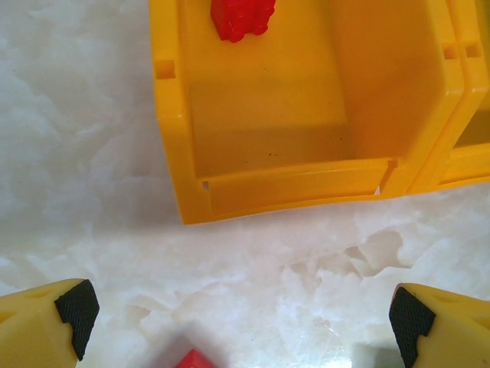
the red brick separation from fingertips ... 5.9 inches
